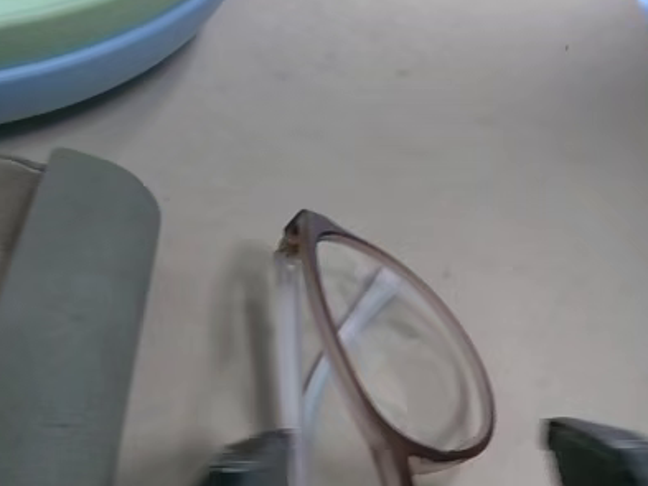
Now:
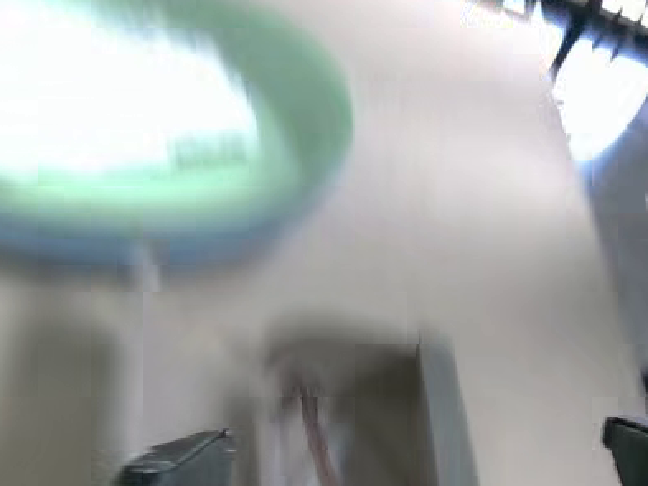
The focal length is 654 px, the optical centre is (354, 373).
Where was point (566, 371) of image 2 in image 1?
[598, 176]
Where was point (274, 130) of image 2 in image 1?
out of view
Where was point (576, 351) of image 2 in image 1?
[613, 150]
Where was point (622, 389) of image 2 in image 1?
out of view
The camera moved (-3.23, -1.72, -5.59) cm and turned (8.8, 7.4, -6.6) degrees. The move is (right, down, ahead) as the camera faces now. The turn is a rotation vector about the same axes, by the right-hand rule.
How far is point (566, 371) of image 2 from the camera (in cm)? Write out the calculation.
Match in image 1: (598, 176)
Lens distortion: small
Without the rotation = (598, 176) rotated by (-8.8, -7.4, 6.6) degrees = (514, 309)
Disparity in y = 309 - 371 = -62 px
Pixels from centre = 309 - 373 = -64 px
Depth = (focal length * move down - pixels from centre * move ahead) / disparity = (654 * (-1.72) - (-64) * (-5.59)) / (-62) = (-1124.88 - 357.76) / (-62) = -1482.64 / (-62) = 23.9 cm
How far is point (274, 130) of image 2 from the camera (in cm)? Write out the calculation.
Match in image 1: out of view, so can't triangulate
Depth: about 25.0 cm
